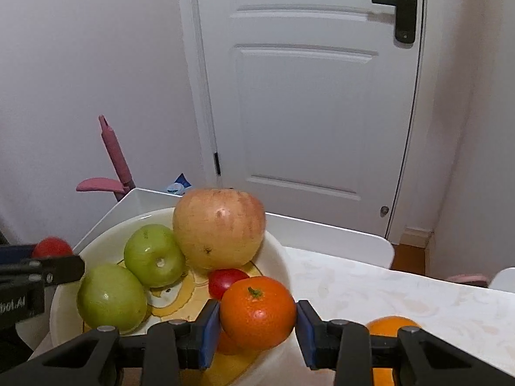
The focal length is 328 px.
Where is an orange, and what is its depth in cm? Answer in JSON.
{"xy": [258, 319], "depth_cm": 12.2}
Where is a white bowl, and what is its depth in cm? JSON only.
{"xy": [277, 263], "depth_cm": 26.4}
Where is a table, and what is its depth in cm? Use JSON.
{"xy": [448, 311], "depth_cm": 24.2}
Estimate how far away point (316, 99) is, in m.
1.064
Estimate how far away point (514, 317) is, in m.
0.223
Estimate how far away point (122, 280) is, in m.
0.227
